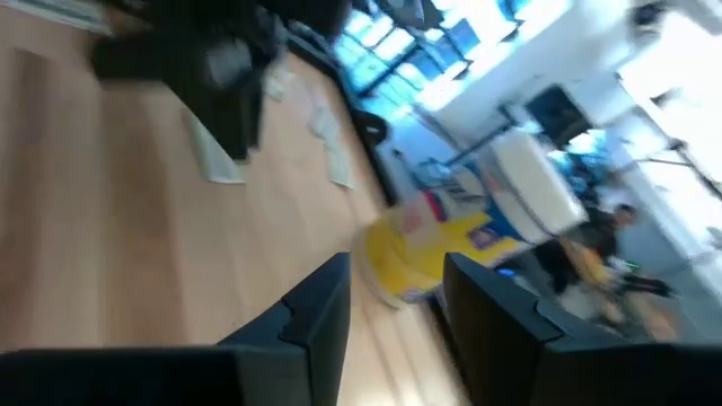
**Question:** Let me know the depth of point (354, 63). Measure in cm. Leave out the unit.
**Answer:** 389.1

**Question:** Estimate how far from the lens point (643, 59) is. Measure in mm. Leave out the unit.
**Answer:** 3967

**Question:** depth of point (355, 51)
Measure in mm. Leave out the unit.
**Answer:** 3886

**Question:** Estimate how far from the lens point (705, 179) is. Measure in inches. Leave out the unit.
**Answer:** 140.9

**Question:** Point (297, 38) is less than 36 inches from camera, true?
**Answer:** Yes.

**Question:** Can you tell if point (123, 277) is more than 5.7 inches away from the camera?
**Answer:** Yes.

